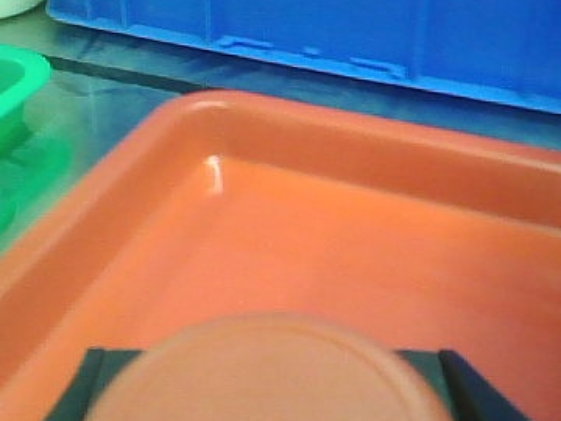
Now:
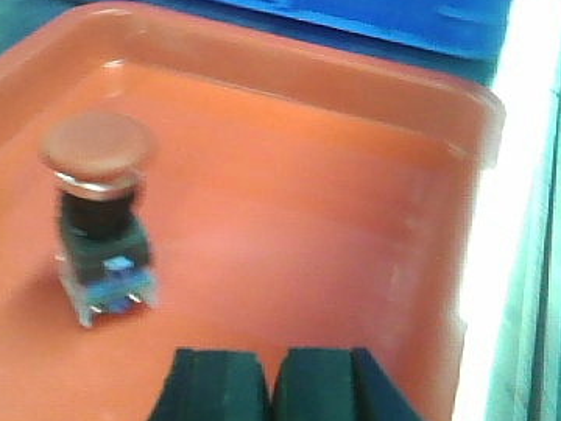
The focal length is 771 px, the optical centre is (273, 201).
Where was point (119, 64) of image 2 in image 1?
[220, 159]
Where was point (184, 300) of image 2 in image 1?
out of view
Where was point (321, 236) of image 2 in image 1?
hidden
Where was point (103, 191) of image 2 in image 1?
hidden
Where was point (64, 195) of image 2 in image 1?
hidden
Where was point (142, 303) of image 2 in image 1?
out of view
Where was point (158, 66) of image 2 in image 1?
[262, 161]
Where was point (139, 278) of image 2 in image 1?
out of view
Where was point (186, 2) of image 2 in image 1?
[286, 75]
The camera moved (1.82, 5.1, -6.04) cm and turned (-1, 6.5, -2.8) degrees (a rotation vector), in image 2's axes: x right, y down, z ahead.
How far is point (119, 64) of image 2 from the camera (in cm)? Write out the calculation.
Same point in image 1: (220, 159)
Lens distortion: small
Without the rotation = (220, 159) rotated by (1, -6.5, 2.8) degrees = (133, 140)
Disparity in y = 140 - 64 = 76 px
Pixels from centre = 140 - 201 = -61 px
Depth = (focal length · move down - pixels from centre · move ahead) / disparity = (771 · 5.1 - (-61) · (-6.04)) / 76 = (3932.1 - 368.44) / 76 = 3563.66 / 76 = 46.9 cm
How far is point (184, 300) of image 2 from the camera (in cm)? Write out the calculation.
Same point in image 1: out of view, so can't triangulate
Estimated depth ≈ 30.9 cm
